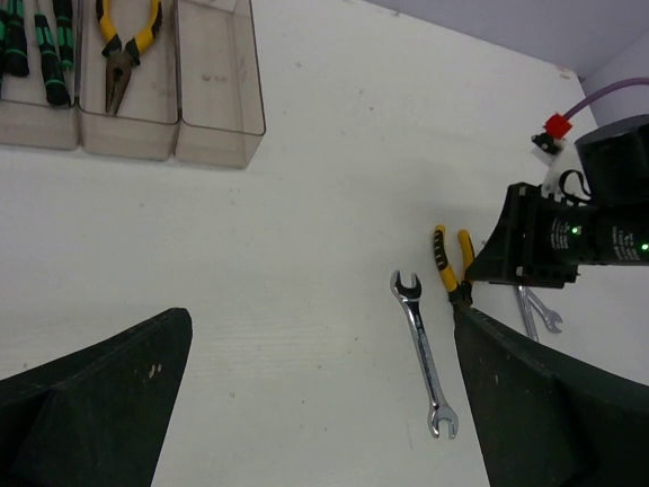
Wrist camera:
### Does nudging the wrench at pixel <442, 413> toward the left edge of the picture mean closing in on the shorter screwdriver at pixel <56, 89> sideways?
yes

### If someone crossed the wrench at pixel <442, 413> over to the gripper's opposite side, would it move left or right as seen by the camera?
left

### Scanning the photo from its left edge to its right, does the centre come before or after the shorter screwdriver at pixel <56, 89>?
after

